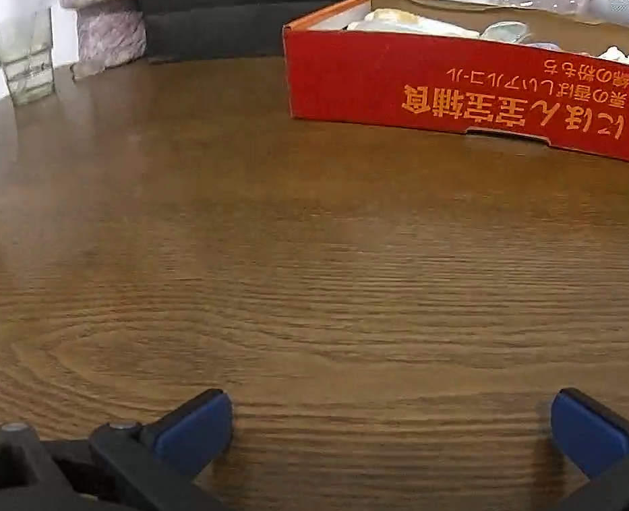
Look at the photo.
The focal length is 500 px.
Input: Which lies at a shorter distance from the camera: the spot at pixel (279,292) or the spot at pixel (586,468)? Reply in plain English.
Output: The spot at pixel (279,292) and the spot at pixel (586,468) differ in depth, and the closer of them is the spot at pixel (586,468).
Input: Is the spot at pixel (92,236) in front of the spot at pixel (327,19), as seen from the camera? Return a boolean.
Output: true
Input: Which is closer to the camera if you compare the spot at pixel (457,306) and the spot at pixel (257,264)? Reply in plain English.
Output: Of the spot at pixel (457,306) and the spot at pixel (257,264), nearest the camera position is the spot at pixel (457,306).
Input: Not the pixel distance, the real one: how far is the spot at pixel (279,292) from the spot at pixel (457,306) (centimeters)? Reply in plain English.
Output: Taking depth into account, the spot at pixel (279,292) and the spot at pixel (457,306) are 7.4 cm apart.
